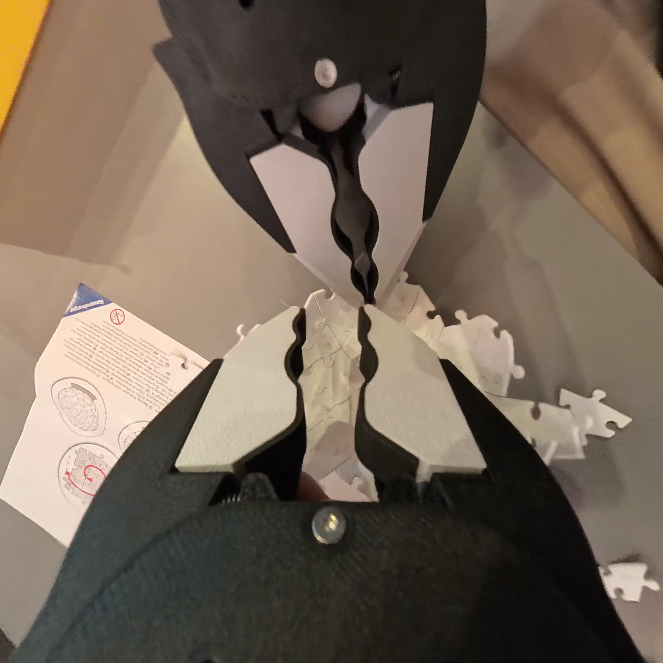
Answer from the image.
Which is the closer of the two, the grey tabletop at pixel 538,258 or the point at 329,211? point at 329,211
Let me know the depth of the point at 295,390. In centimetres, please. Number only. 8.0
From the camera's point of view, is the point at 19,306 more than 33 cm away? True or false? false
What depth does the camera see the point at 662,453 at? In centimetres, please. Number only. 16.4
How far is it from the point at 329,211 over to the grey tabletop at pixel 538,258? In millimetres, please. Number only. 132
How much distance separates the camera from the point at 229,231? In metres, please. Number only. 0.187
